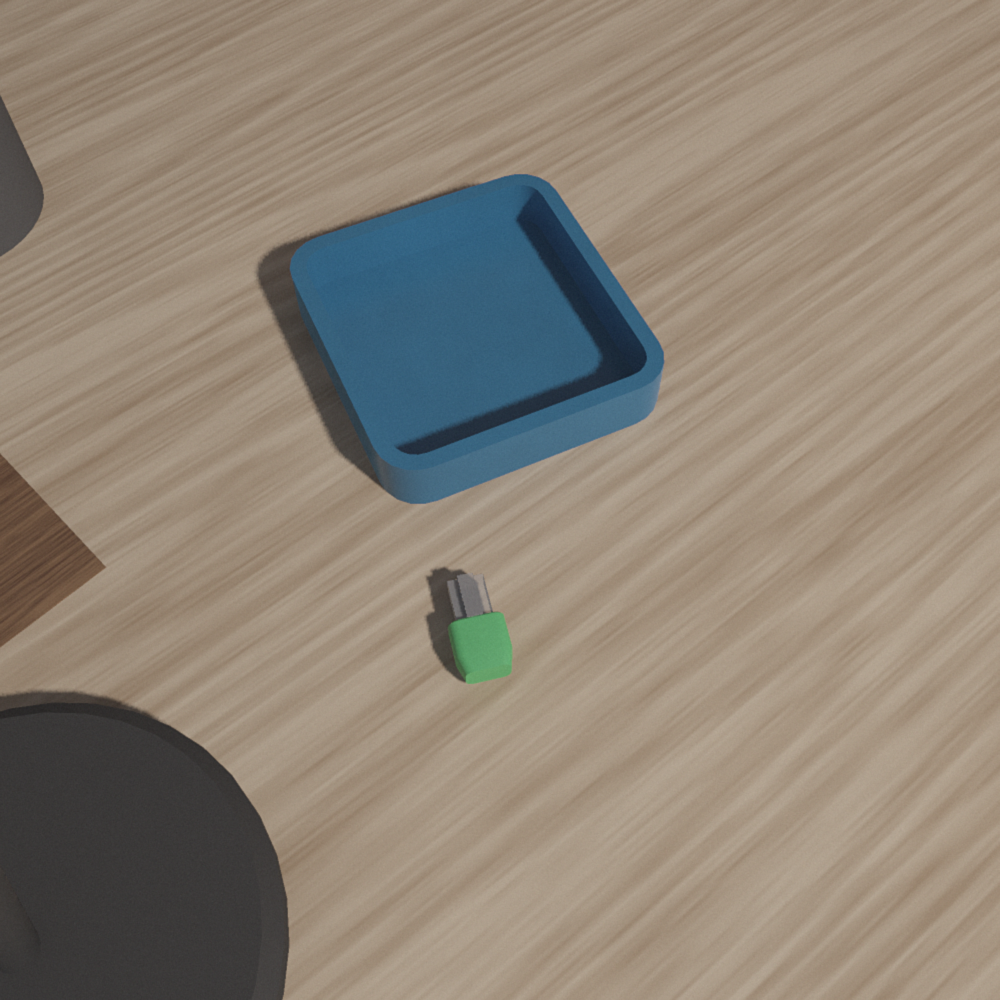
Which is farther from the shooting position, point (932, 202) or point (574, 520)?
point (932, 202)

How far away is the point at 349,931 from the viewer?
31.2cm

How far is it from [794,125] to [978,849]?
0.991ft

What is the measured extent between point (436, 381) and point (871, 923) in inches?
8.78

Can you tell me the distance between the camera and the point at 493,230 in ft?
1.460

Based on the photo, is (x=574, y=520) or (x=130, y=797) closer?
(x=130, y=797)

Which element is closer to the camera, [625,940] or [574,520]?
[625,940]

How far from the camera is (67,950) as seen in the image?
29.3 centimetres

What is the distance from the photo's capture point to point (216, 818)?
1.018 ft

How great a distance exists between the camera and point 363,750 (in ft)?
1.111

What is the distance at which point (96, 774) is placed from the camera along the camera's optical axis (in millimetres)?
317

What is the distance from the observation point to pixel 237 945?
293 millimetres

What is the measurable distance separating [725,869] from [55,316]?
30.8cm

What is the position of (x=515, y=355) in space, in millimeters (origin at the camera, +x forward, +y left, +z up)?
(412, -6, 52)

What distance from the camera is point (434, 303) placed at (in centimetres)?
42.6

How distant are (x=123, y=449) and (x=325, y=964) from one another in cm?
18.8

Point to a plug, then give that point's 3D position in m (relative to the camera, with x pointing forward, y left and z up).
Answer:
(478, 631), at (0.346, 0.007, -0.040)

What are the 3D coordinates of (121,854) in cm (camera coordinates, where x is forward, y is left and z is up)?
(30.6, 10.2, -9.5)
